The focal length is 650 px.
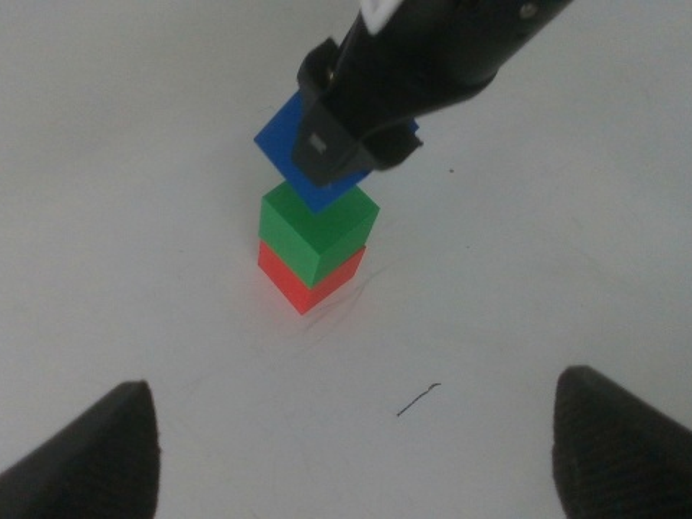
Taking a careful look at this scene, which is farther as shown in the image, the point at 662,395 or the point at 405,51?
the point at 662,395

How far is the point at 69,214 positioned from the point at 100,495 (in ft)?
1.388

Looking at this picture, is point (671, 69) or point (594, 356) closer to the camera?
point (594, 356)

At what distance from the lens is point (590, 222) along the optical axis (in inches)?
21.12

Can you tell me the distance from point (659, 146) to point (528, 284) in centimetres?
20.2

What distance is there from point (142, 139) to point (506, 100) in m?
0.320

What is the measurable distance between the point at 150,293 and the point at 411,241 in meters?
0.199

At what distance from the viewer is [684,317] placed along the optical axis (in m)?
0.506

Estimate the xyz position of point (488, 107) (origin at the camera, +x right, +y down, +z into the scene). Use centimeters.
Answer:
(12.6, -13.6, 58.5)

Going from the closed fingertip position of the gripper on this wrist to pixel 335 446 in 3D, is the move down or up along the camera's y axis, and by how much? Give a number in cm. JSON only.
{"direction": "down", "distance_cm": 8.9}

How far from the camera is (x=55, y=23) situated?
1.839 feet

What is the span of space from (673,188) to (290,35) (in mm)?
363

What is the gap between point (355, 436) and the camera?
1.401 feet

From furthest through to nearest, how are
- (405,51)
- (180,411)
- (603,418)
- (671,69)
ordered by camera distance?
(671,69) → (180,411) → (405,51) → (603,418)

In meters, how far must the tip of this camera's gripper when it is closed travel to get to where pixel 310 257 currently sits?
0.258

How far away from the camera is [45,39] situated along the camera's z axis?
550 millimetres

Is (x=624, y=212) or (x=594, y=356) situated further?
(x=624, y=212)

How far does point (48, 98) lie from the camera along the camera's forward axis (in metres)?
0.524

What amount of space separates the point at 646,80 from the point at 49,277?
1.808ft

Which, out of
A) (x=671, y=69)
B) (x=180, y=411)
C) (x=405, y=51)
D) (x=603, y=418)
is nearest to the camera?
(x=603, y=418)

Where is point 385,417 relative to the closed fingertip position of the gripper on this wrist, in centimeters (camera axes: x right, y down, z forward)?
(2.4, 7.4, 31.7)

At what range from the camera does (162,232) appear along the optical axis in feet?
1.581

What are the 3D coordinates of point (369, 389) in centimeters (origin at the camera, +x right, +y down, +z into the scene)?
(1.6, 8.9, 44.3)

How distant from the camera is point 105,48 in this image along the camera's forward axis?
56.0cm

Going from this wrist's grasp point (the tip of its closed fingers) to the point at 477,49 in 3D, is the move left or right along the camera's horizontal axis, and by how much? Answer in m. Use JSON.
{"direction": "right", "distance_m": 0.042}

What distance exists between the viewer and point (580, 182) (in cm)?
55.8

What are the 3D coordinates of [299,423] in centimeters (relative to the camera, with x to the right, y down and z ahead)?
(-3.1, 10.7, 42.6)
